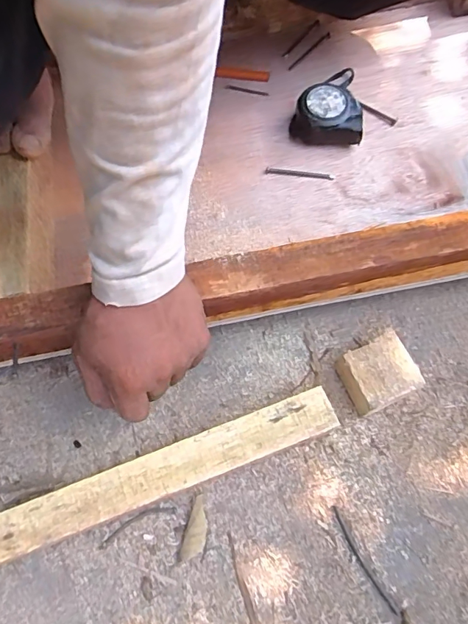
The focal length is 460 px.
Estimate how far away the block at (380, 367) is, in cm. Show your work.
Opposite edges: (346, 392), (411, 356)
Actual size ≈ 7.0 cm
Apparent size = √((411 - 346)² + (392 - 356)²) = 74 px
Distance from the camera = focal length · actual size / apparent size = 460 · 7.0 / 74 = 43.5 cm
